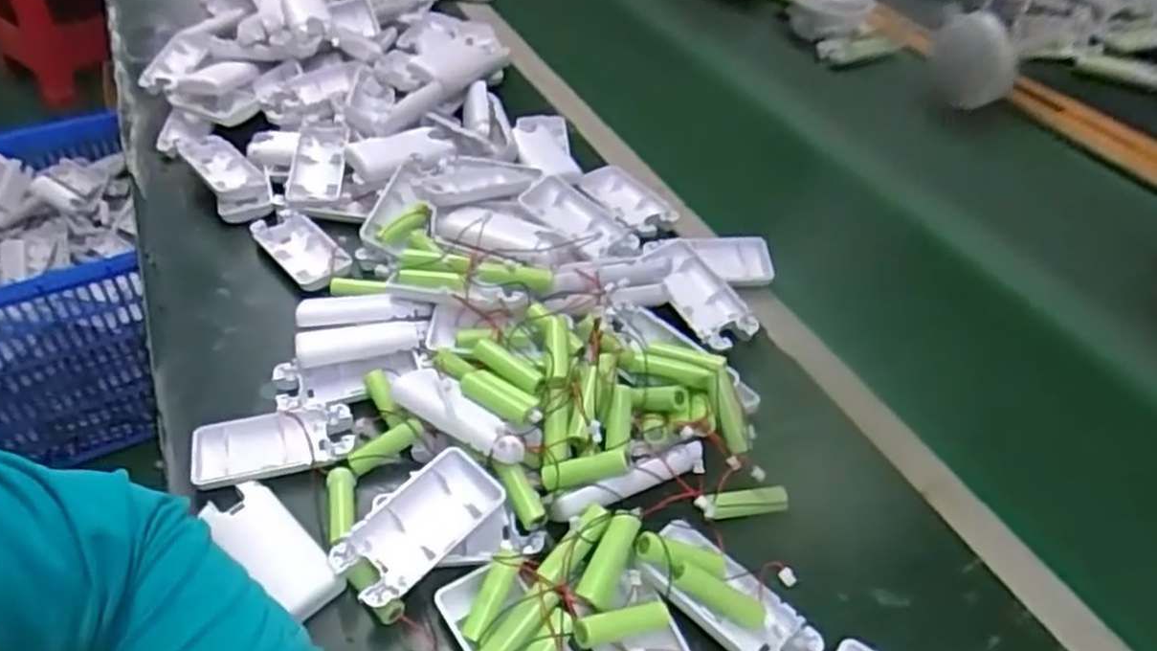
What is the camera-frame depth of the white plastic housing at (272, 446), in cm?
47.1
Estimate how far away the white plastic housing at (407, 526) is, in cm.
41.8
